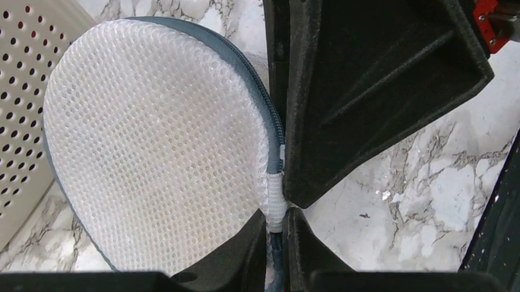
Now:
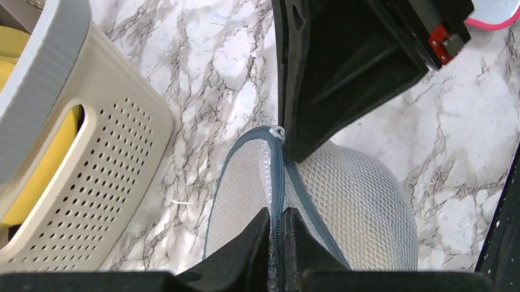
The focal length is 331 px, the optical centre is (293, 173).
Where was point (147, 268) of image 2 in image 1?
[78, 239]
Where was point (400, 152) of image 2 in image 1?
hidden
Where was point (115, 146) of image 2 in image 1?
[16, 78]
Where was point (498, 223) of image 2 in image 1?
[497, 197]
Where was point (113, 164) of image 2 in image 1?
[15, 104]
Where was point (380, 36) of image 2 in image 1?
moved
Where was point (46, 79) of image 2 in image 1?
out of view
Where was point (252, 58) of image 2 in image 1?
out of view
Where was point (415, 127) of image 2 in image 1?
hidden
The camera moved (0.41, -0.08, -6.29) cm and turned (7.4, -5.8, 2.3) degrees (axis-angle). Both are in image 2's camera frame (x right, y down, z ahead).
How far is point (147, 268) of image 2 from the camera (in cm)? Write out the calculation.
Match in image 1: (78, 239)
Lens distortion: small
With the camera's turn undone = (78, 239) rotated by (-7.4, 5.8, -2.3) degrees = (120, 287)
Disparity in x = 120 - 147 = -27 px
Pixels from centre = 120 - 293 = -173 px
Depth = (focal length · move right - pixels from centre · move ahead) / disparity = (331 · 0.41 - (-173) · (-6.29)) / (-27) = (135.71 - 1088.17) / (-27) = -952.46 / (-27) = 35.3 cm
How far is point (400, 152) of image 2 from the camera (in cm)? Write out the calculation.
Match in image 1: hidden, so can't triangulate
Depth by eye ≈ 35.2 cm
